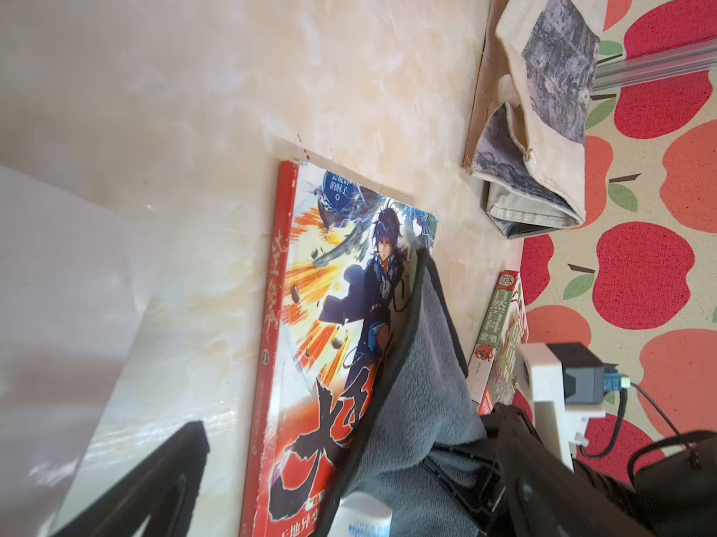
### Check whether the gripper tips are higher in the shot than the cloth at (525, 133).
No.

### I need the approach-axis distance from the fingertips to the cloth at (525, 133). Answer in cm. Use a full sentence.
Counting only the direction the gripper points, the cloth at (525, 133) is ahead of the jaw tips by 26.0 centimeters.

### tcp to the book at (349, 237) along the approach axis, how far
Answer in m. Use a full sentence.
Looking down the gripper's axis, the fingertips are behind the book at (349, 237) by 0.113 meters.

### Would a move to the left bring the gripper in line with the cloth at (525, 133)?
no

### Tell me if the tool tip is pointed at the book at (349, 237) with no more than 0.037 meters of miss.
yes

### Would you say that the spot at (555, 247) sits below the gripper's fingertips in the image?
No.

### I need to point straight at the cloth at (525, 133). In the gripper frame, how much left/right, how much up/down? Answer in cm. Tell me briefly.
You'd move 17.4 centimeters right and 6.1 centimeters up.

